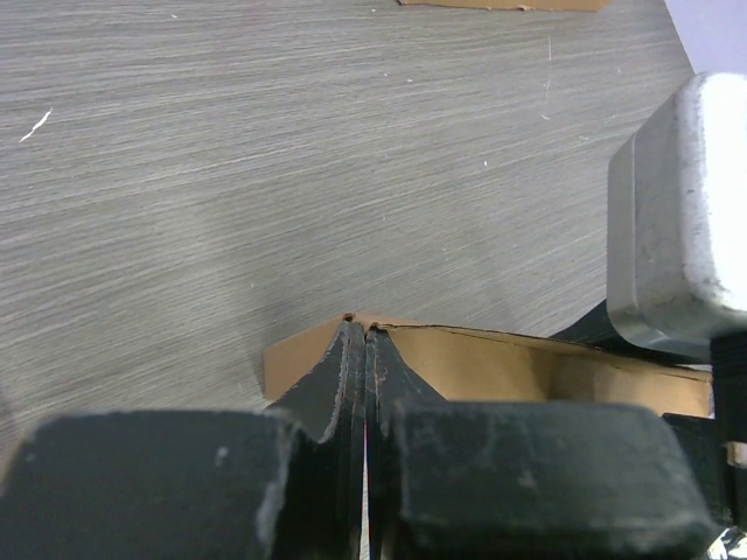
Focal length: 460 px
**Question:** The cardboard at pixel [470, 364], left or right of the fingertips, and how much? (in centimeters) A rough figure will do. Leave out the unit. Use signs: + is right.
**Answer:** 4

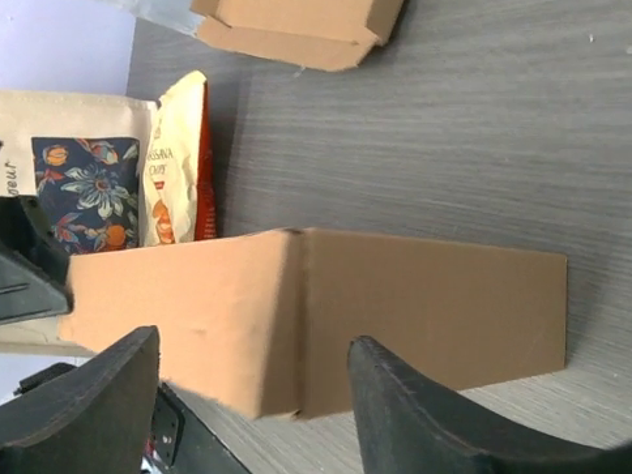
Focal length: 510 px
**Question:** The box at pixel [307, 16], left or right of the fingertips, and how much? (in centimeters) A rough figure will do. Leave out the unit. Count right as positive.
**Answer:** 4

